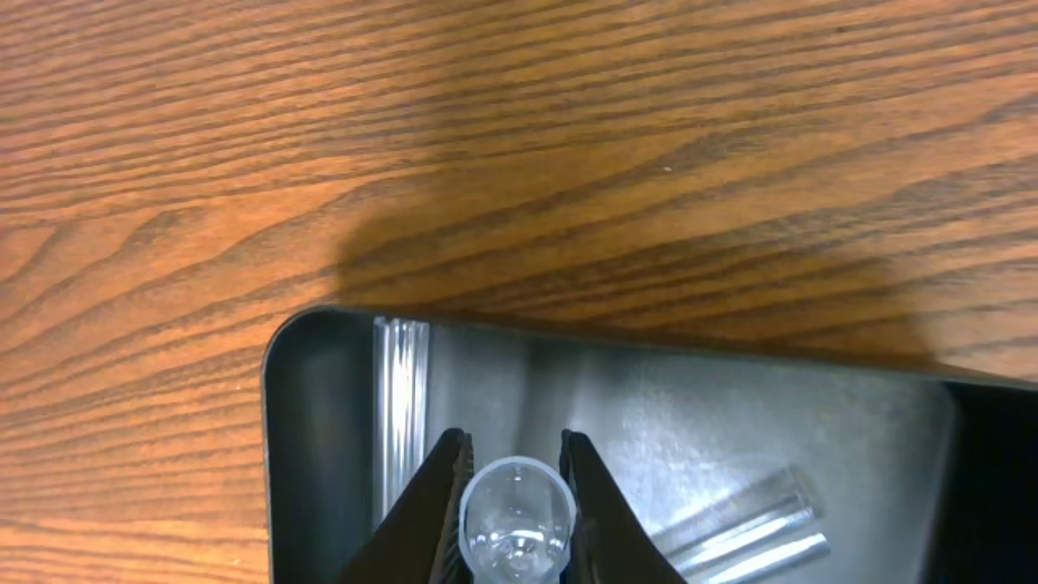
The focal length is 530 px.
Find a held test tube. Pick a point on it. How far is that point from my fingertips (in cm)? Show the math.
Where the fingertips would meet: at (521, 454), depth: about 9.8 cm
Held test tube: at (518, 519), depth: about 7.4 cm
Ahead = object depth - fingertip depth = 7.4 - 9.8 = -2.4 cm
Right of the fingertips: about -0.1 cm
Down from the fingertips: about 0.2 cm
Distance = sqrt(ahead^2 + right^2 + down^2) = sqrt((-2.4)^2 + (-0.1)^2 + 0.2^2) = 2.4 cm
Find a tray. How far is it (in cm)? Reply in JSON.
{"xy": [317, 455], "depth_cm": 15.8}
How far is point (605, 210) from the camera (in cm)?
15.4
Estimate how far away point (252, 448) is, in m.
0.199
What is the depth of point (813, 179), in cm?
14.0
